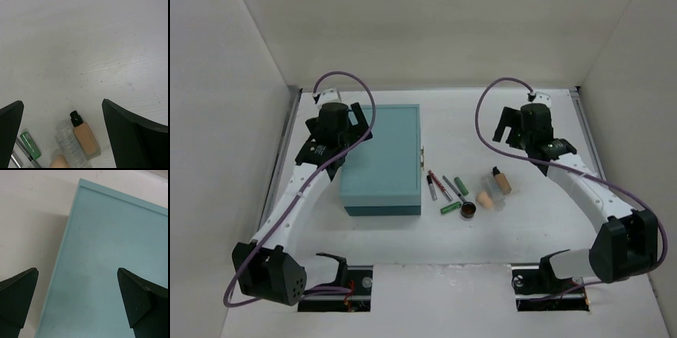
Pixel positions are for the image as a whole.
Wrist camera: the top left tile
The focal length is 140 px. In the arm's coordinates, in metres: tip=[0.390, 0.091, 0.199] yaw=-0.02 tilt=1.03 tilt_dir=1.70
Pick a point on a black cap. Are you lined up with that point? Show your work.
Black cap: at (75, 118)
Going straight down, the gripper lands at: (83, 103)
Gap right in the image ≈ -0.015 m
Gap up in the image ≈ -0.030 m
Image right, in the arm's axes = (cos(yaw), sin(yaw)) = (cos(-0.02), sin(-0.02)) = (1.000, -0.020)
Image up, in the arm's axes = (-sin(yaw), cos(yaw)) = (0.020, 1.000)
Move = gap right × image right + gap up × image up = -0.015 × (1.000, -0.020) + (-0.030) × (0.020, 1.000) = (-0.016, -0.030) m
Target = tip + move = (0.390, 0.091) + (-0.016, -0.030) = (0.374, 0.061) m
Distance to move = √((-0.016)² + (-0.030)²) = 0.034 m
Lined up (within 0.02 m)? 0.034 ≥ 0.02, so no
